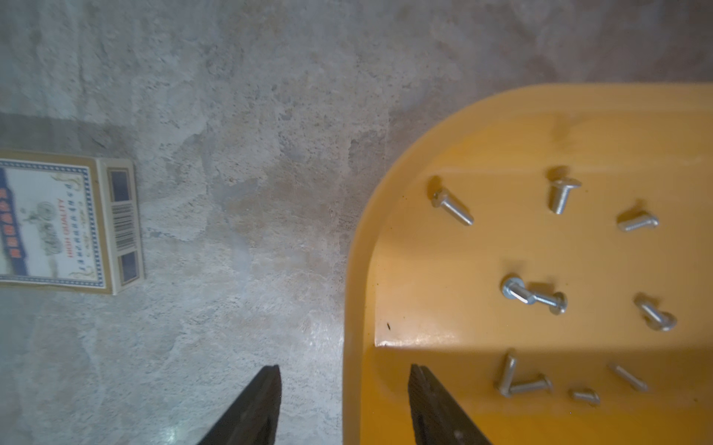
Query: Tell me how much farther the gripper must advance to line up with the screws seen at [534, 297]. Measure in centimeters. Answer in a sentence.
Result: The gripper's remaining advance to be level with the screws seen at [534, 297] is 4.2 centimeters.
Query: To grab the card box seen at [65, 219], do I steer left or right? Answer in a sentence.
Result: Horizontally, the card box seen at [65, 219] is offset from the gripper to the left.
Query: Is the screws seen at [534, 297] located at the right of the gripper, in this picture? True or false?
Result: True.
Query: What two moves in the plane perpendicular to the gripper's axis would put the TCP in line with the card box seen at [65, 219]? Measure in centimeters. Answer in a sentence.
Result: To line the gripper up with the card box seen at [65, 219] in its own frame, it should move 12.2 centimeters left and 4.4 centimeters up.
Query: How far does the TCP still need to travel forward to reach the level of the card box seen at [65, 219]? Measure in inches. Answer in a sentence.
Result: Moving straight along its axis, the tool tip reaches the level of the card box seen at [65, 219] after 1.5 inches.
